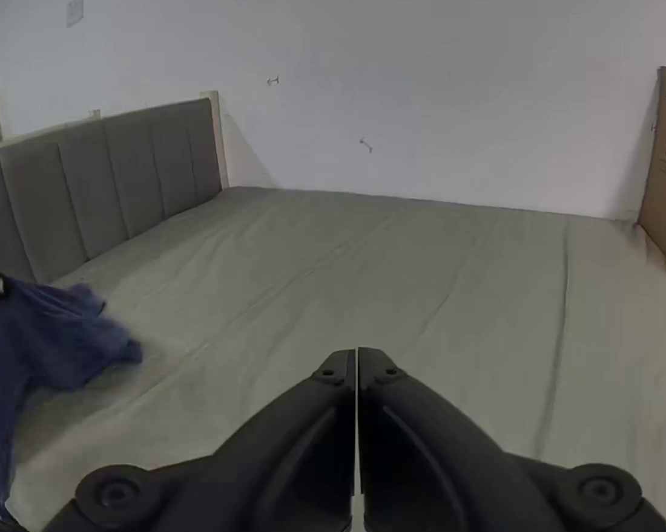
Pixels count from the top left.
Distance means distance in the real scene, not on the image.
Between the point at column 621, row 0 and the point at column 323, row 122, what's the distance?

1034 mm.

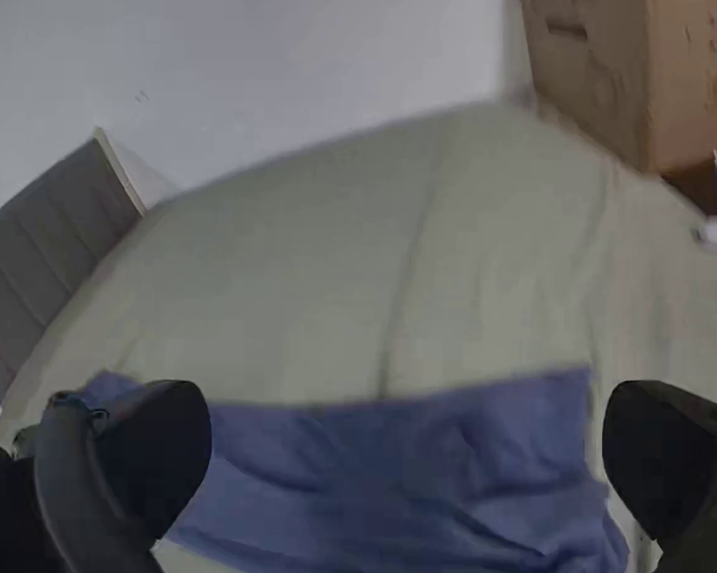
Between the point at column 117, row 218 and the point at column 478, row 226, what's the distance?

1265 mm.

